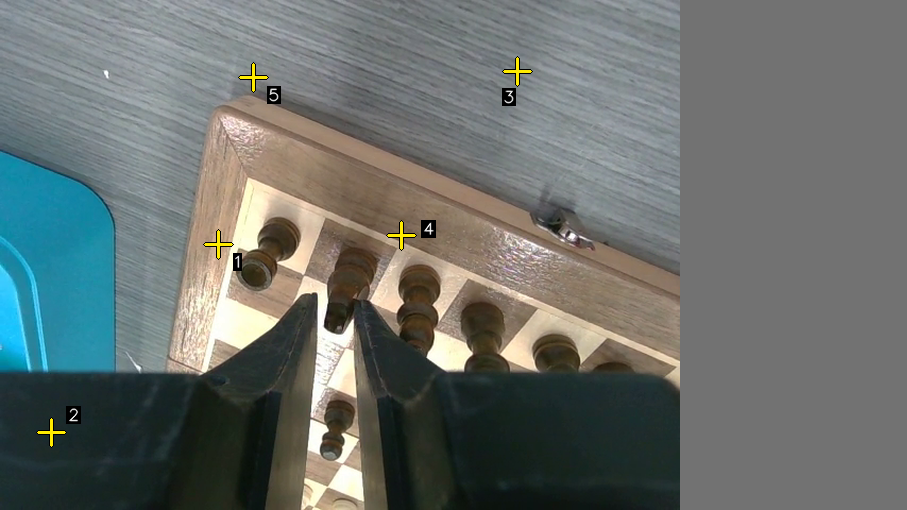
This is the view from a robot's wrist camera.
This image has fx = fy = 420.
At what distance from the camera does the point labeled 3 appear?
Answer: Around 0.146 m.
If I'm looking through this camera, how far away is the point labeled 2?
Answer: Its depth is about 0.031 m.
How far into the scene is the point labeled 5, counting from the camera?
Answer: Close to 0.166 m.
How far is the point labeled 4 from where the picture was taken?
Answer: It's about 0.161 m away.
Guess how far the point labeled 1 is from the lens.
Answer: Maybe 0.181 m.
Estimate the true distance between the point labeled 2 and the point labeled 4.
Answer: Around 0.139 m, point to point.
